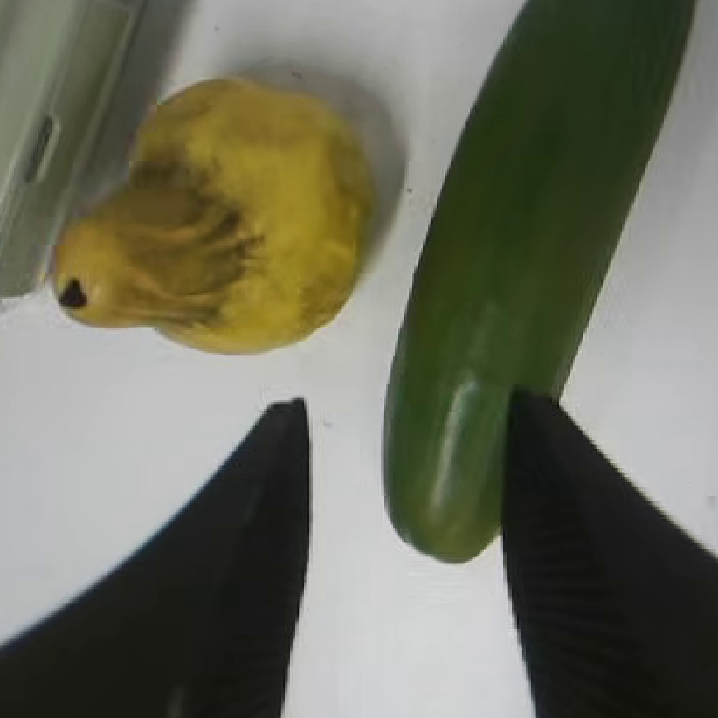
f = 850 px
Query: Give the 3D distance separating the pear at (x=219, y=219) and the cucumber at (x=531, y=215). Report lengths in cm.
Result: 7
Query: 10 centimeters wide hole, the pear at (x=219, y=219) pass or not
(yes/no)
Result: yes
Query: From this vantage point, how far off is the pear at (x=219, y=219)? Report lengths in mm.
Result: 199
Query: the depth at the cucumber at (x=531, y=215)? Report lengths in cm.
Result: 21
